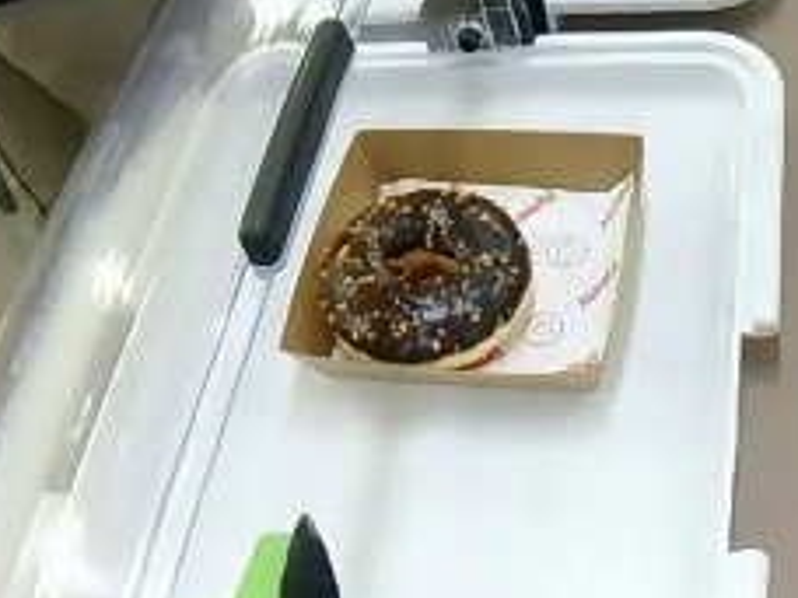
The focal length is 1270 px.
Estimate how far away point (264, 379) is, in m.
0.551
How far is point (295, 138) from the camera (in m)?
0.373
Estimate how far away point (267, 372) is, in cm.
55.3
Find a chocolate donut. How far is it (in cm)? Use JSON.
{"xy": [432, 274], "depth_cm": 55.0}
